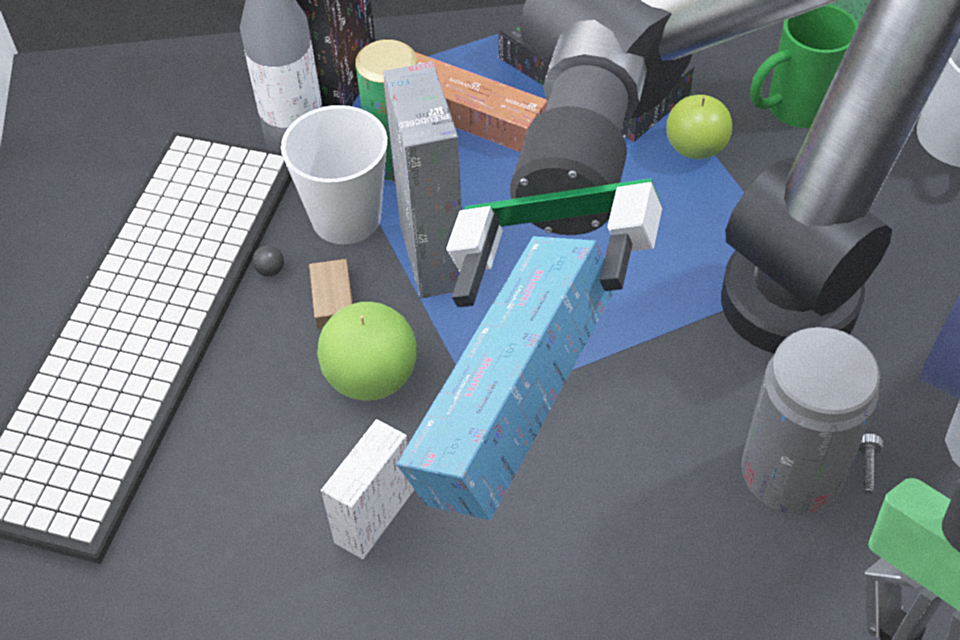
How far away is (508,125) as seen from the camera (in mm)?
1208

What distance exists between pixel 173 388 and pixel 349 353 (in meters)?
0.16

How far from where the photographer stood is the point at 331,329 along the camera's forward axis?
3.367 feet

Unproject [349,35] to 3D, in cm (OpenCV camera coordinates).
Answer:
(-12.4, -27.0, 121.6)

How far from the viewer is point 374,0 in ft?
8.21

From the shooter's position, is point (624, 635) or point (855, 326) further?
point (855, 326)

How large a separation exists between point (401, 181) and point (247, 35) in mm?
203

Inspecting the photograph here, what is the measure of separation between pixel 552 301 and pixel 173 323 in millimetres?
469

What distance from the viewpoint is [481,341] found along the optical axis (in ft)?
2.45

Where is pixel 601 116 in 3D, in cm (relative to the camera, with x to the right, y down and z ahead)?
(8.0, -13.4, 84.6)

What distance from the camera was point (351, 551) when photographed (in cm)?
98.0

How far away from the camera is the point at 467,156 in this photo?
48.34 inches

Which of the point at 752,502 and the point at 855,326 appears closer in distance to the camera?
the point at 752,502

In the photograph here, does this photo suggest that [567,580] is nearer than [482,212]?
No

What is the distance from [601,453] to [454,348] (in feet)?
0.52

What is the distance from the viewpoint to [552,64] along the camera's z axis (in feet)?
2.96

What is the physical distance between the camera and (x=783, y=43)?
1.19 m
